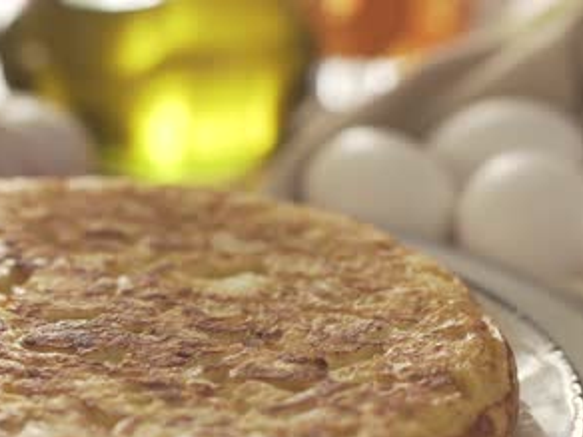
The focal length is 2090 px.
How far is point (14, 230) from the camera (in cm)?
57.2
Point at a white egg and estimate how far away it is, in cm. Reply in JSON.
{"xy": [504, 134], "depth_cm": 70.8}
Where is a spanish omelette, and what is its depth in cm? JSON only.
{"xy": [96, 400], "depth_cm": 48.5}
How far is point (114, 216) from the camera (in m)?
0.586
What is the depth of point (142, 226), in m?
0.581
